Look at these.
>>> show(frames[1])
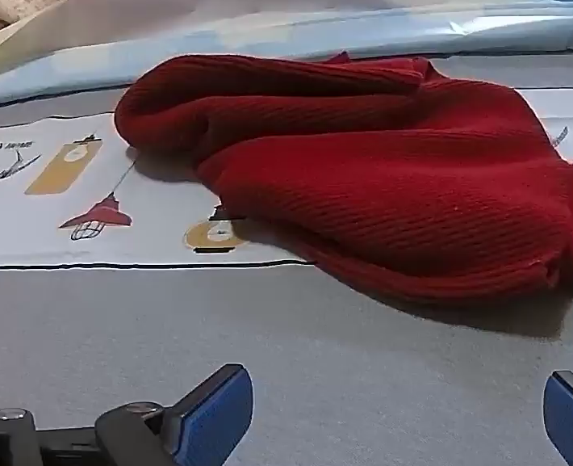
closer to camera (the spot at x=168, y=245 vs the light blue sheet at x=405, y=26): spot at x=168, y=245
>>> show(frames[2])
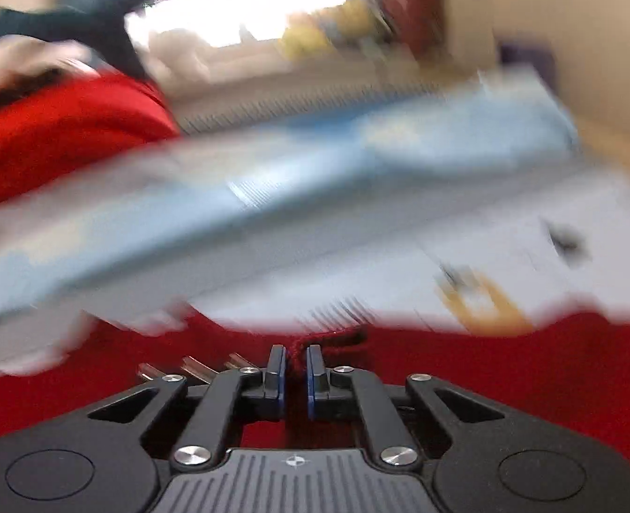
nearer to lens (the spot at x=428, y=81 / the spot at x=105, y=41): spot at x=105, y=41
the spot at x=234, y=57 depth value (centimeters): 96.0
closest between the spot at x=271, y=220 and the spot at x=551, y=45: spot at x=271, y=220
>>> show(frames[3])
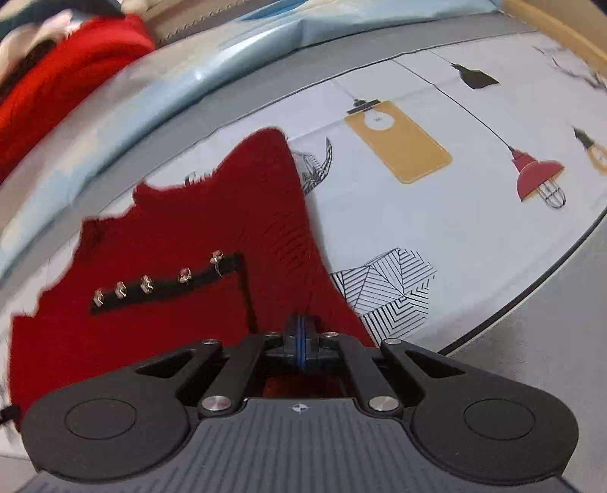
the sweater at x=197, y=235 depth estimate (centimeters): 22.8
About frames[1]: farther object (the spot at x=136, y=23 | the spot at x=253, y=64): spot at x=136, y=23
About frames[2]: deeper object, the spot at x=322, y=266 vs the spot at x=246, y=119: spot at x=246, y=119
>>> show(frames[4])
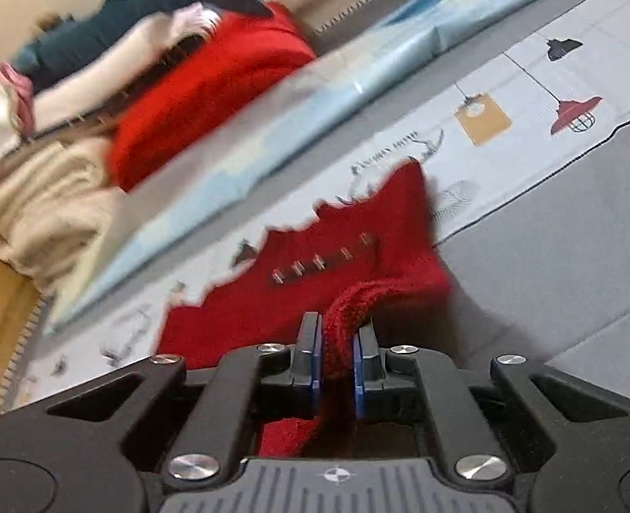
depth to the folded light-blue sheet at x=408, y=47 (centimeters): 84.0
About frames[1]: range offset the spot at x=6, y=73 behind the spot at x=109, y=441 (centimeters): 87.9
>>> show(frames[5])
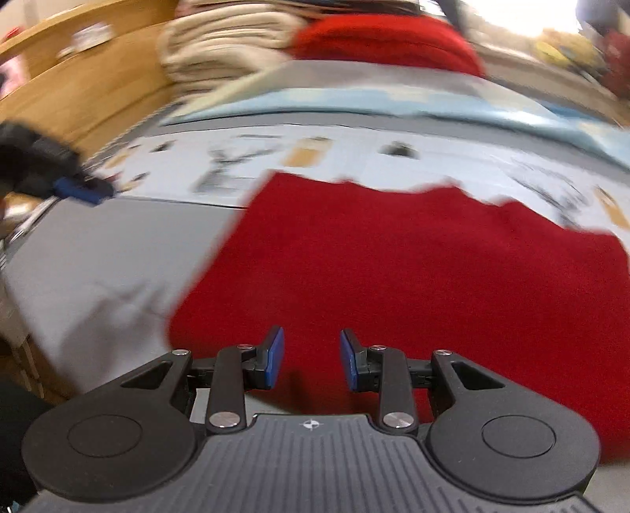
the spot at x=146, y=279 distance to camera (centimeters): 36.1
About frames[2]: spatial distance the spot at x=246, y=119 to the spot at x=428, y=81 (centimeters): 65.6
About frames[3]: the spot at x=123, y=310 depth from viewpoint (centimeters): 21.5
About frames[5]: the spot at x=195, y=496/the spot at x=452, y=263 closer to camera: spot at x=195, y=496
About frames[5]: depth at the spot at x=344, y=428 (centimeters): 5.6
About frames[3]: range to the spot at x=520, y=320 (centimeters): 15.1
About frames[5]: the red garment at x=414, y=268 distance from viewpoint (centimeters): 29.4
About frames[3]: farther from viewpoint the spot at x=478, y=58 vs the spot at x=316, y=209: spot at x=478, y=58
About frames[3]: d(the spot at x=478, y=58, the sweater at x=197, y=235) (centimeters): 43.5
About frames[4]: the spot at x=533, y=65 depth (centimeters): 62.2
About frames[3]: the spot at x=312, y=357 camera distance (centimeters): 9.4
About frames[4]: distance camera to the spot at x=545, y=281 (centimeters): 41.4
